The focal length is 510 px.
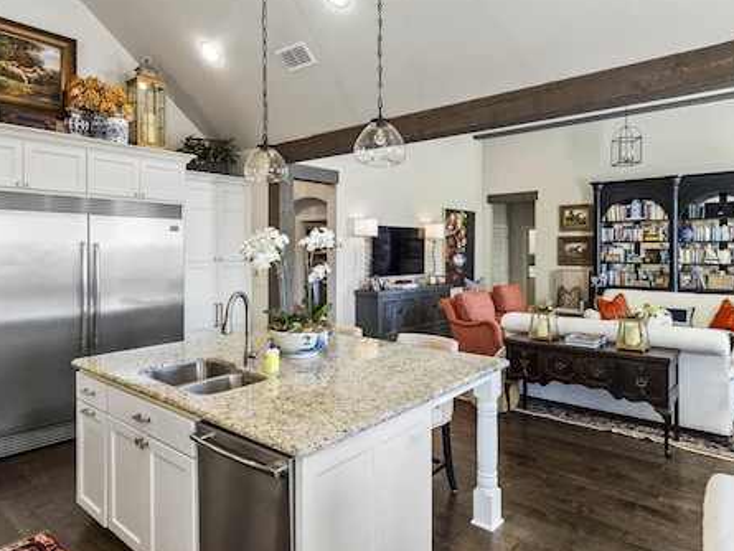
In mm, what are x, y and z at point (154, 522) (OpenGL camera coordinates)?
(-924, -1074, -2304)

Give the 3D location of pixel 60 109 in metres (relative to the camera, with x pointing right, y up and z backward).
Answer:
(-2.76, 1.50, -4.70)

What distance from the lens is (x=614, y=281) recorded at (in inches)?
309

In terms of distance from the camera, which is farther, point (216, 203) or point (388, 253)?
point (388, 253)

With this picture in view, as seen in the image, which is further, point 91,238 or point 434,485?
point 91,238

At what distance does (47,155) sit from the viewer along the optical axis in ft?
13.0

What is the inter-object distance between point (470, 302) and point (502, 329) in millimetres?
721

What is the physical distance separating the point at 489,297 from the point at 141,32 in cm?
473

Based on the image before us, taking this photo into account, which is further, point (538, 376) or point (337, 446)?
point (538, 376)

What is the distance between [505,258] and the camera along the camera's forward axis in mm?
10469

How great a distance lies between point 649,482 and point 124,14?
566cm

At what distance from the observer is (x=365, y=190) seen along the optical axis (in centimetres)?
727

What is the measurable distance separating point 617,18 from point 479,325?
10.3 feet

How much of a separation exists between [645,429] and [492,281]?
5.95m

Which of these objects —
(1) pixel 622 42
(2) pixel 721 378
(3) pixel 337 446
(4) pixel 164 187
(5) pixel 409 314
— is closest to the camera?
(3) pixel 337 446

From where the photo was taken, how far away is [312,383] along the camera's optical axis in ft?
7.75

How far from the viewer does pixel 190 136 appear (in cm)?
565

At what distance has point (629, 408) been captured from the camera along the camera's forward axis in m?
4.28

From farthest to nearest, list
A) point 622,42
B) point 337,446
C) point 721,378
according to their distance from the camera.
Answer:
point 721,378
point 622,42
point 337,446

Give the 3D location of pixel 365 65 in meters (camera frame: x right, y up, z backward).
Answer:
(-0.01, 1.68, -4.05)

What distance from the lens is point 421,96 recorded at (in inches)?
164

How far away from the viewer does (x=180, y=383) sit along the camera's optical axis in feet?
9.20

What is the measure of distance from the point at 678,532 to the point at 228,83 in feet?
16.1
